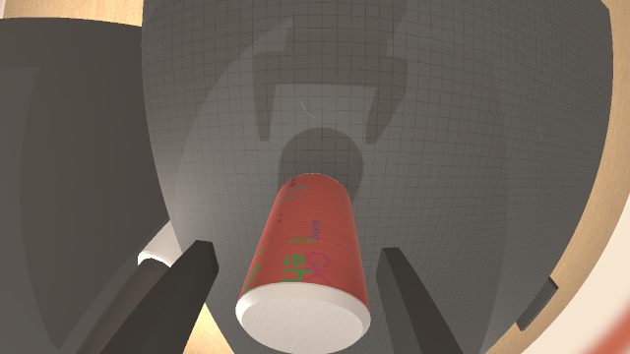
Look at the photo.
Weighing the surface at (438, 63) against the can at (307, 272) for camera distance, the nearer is the can at (307, 272).
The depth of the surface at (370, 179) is 19 centimeters.
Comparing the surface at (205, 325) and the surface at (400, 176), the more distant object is the surface at (205, 325).
